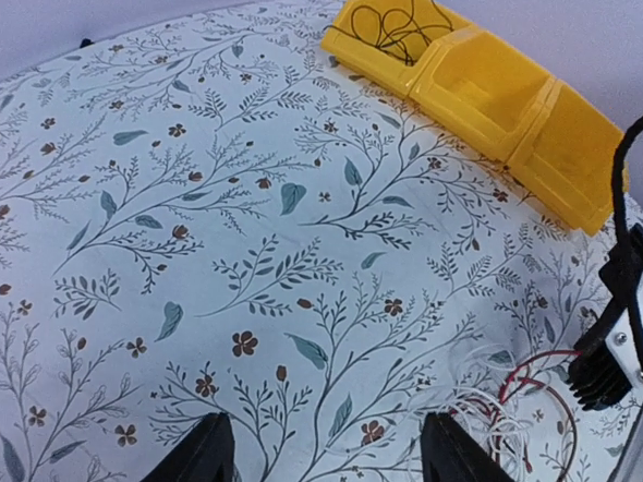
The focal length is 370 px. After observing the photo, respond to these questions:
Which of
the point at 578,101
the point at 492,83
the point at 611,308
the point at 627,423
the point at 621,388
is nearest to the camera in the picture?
the point at 621,388

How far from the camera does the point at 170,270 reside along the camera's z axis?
236mm

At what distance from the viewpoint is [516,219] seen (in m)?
0.326

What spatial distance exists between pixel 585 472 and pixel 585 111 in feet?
1.332

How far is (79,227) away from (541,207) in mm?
427

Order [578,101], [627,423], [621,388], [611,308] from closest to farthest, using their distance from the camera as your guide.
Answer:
[621,388], [611,308], [627,423], [578,101]

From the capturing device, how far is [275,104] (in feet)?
1.142

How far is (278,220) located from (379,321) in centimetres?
10.3

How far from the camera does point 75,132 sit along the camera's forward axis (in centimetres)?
28.6

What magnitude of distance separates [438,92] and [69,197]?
1.156ft

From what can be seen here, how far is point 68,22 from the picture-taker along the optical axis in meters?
0.347

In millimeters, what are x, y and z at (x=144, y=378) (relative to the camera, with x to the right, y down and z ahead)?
(-106, 82, 195)

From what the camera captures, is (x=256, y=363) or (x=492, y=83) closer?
(x=256, y=363)

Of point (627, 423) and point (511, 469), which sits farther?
point (627, 423)

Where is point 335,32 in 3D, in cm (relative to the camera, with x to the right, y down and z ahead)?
(1.5, -23.2, 37.0)

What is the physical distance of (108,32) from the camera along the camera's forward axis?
15.79 inches

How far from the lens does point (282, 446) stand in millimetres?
191

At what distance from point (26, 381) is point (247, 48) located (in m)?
0.404

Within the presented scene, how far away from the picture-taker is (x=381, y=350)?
0.234 meters

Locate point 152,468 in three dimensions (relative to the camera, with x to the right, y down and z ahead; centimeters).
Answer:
(-9.6, 12.8, 16.8)

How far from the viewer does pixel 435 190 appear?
0.323 metres

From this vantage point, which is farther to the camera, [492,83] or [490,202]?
[492,83]

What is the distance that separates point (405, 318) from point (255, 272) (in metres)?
0.108
